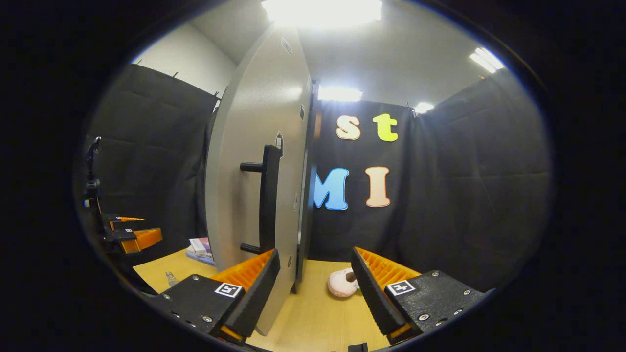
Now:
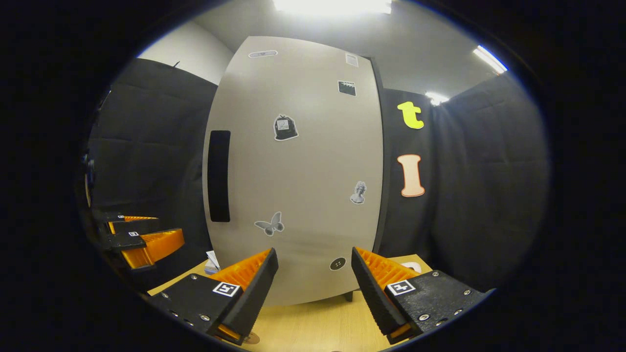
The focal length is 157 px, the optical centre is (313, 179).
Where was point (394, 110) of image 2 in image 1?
[369, 122]
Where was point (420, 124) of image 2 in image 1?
[394, 136]
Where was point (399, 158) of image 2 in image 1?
[367, 170]
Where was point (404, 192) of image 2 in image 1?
[368, 203]
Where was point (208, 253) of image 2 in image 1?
[191, 240]
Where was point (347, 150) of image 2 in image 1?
hidden
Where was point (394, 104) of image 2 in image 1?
[370, 116]
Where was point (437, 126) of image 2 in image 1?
[412, 138]
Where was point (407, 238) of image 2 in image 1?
[370, 246]
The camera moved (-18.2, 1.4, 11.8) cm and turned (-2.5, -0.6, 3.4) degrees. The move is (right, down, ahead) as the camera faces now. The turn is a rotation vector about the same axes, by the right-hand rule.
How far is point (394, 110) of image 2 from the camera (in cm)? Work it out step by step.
In image 1: (369, 122)
Lens distortion: too large to triangulate
Estimated depth ≈ 90.6 cm
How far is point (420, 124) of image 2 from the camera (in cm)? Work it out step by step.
In image 1: (394, 136)
Lens distortion: too large to triangulate
Estimated depth ≈ 86.1 cm
